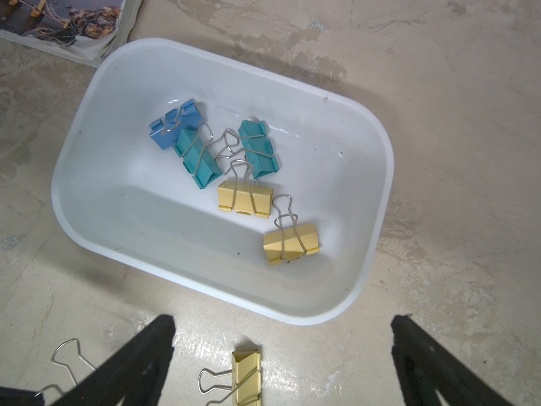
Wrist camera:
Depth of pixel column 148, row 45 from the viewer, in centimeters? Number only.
19.1

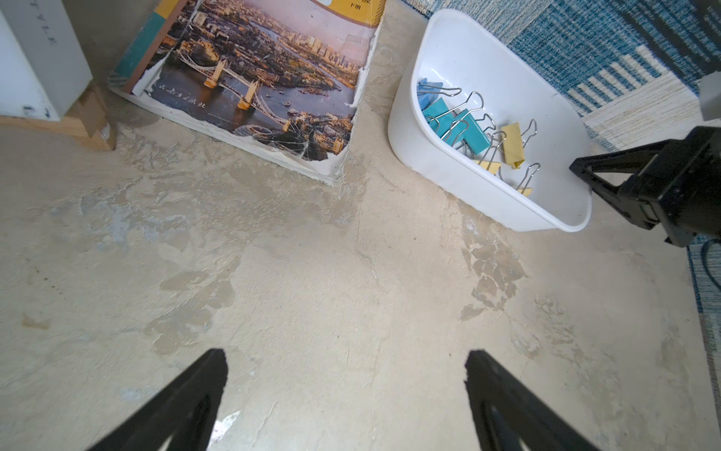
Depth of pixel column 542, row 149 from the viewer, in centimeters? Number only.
34.0

